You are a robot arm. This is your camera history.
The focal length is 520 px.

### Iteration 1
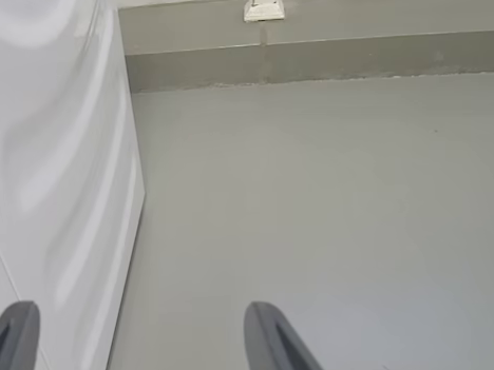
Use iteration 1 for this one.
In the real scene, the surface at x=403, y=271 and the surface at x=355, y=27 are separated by 49 centimeters, point to point.
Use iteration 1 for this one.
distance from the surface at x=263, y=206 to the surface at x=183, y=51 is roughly 35 centimeters

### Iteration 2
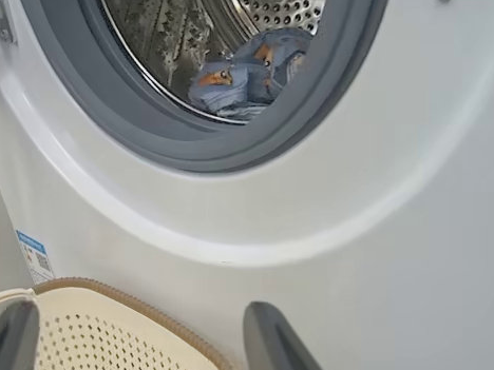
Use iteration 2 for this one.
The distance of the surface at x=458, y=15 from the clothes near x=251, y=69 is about 24 centimeters.
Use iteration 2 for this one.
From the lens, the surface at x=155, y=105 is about 48 centimeters away.
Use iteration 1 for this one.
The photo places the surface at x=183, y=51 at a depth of 89 centimeters.
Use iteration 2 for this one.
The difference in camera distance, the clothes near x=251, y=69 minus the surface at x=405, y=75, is 19 centimeters.
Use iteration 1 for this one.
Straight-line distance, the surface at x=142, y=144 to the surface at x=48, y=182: 49 centimeters.
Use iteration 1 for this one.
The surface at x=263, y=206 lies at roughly 69 centimeters from the camera.
